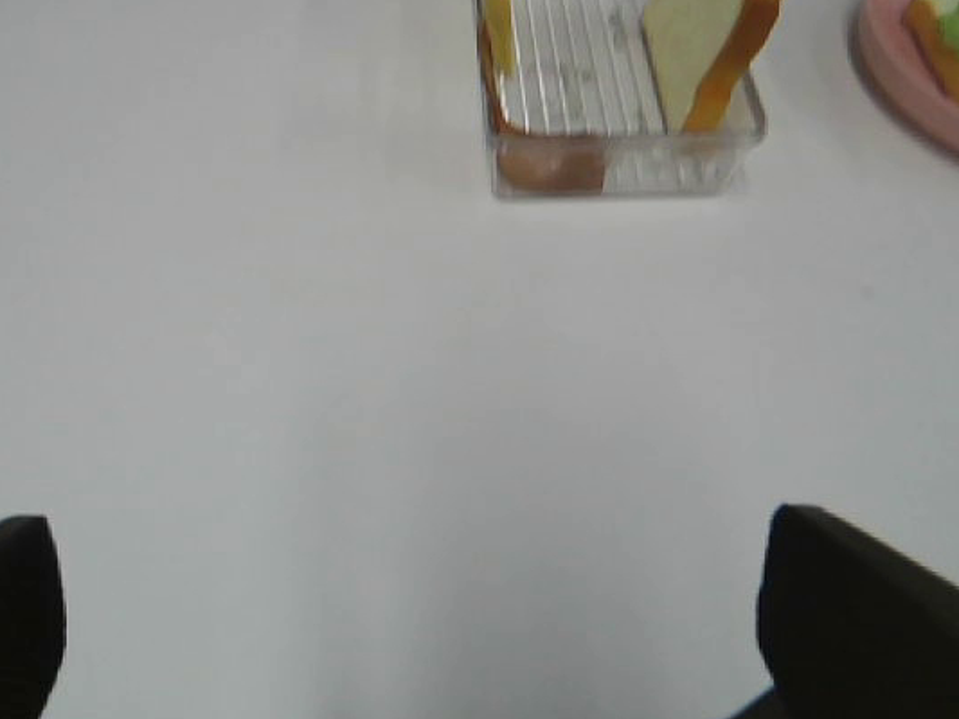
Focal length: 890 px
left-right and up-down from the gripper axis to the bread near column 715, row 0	6.0 inches to the right; 2.8 inches up
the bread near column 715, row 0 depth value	17.0 inches
